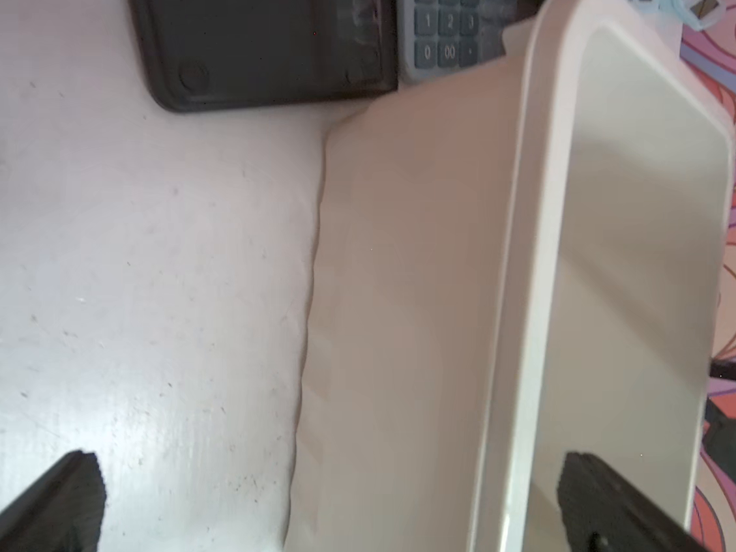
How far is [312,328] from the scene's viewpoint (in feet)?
0.807

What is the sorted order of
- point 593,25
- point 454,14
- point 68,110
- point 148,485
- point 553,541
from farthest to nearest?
point 553,541, point 454,14, point 148,485, point 68,110, point 593,25

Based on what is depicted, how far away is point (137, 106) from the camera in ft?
0.573

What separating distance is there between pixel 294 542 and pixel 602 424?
20.9 cm

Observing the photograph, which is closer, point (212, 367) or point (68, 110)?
point (68, 110)

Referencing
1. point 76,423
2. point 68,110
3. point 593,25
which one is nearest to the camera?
point 593,25

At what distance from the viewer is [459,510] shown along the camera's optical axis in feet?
0.499

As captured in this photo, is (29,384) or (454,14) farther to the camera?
(454,14)

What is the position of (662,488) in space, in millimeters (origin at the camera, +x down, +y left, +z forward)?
(119, -178, 284)

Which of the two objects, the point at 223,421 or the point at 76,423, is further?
the point at 223,421

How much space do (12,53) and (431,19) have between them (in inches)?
8.28

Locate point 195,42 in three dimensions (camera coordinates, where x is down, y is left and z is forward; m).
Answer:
(-0.091, 0.072, 0.171)

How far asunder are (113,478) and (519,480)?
16.8cm

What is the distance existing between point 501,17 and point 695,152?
0.147 meters

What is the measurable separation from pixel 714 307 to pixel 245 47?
0.295 metres

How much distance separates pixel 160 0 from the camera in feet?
0.530

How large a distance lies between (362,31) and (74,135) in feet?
0.436

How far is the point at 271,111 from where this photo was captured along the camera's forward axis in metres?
0.214

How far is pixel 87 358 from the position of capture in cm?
18.0

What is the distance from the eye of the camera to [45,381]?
17.2 cm

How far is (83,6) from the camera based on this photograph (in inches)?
6.17

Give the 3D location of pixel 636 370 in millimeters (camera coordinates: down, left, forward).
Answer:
(56, -174, 296)

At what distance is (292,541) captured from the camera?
0.255 meters
